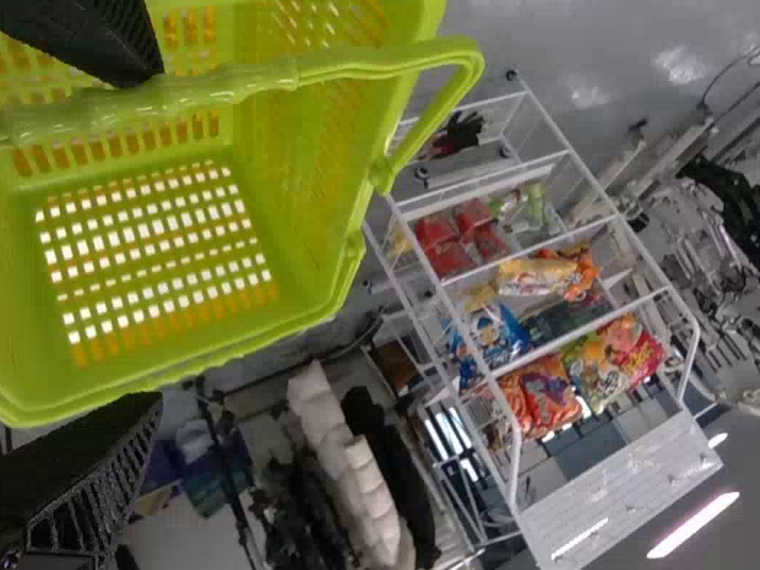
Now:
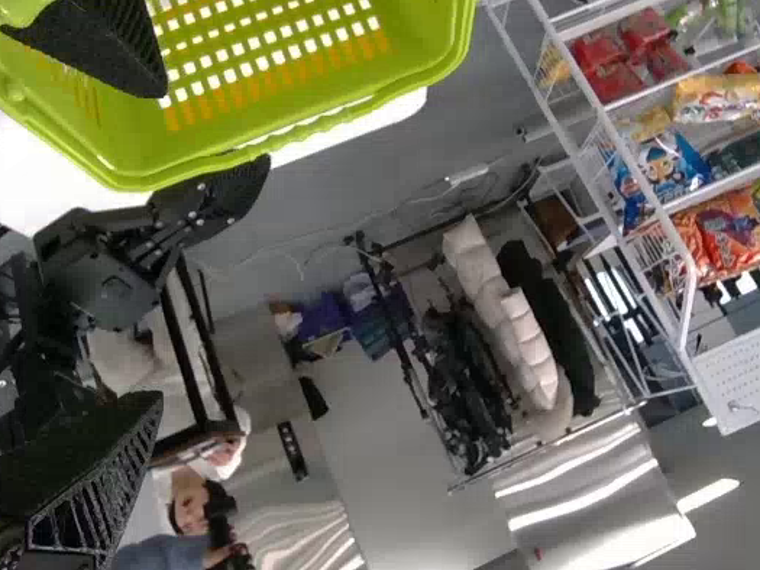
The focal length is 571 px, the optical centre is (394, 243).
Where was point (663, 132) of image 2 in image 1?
[490, 303]
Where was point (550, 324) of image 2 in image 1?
[393, 474]
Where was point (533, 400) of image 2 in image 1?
[375, 555]
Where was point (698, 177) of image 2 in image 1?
[519, 342]
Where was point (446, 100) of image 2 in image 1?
hidden
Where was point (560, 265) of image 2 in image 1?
[402, 410]
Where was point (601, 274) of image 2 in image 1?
[439, 415]
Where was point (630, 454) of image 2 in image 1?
out of view
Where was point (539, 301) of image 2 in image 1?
[382, 450]
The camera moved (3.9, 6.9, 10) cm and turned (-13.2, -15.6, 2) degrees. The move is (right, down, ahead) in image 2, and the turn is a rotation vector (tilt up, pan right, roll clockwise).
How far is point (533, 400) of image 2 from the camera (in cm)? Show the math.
In image 1: (375, 555)
Lens distortion: small
Without the rotation = (375, 555) rotated by (13.2, 15.6, -2) degrees = (536, 404)
Shift in y = 404 − 400 = 4 px, too small to triangulate
Estimated depth ≈ 324.2 cm
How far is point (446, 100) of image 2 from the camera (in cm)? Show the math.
In image 1: hidden, so can't triangulate
Estimated depth ≈ 244.4 cm
